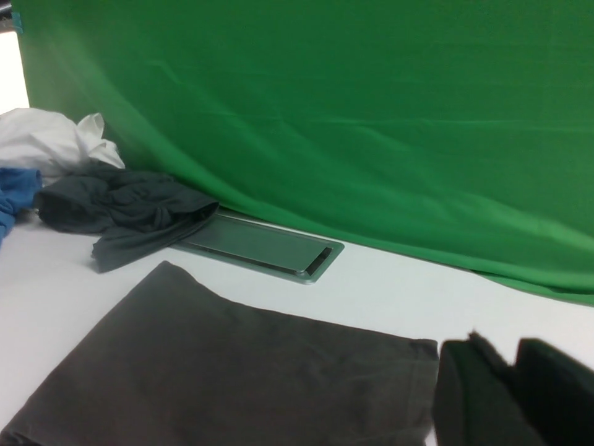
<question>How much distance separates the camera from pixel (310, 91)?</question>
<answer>74.0 centimeters</answer>
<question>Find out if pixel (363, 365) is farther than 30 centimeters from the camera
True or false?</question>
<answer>True</answer>
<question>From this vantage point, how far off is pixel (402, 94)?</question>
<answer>68.7 centimeters</answer>
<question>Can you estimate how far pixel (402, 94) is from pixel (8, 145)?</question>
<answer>59.1 centimeters</answer>
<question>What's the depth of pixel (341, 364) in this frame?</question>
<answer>56.9 centimeters</answer>
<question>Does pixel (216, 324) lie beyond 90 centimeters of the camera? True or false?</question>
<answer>False</answer>
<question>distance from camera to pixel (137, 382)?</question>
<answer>54.4 centimeters</answer>
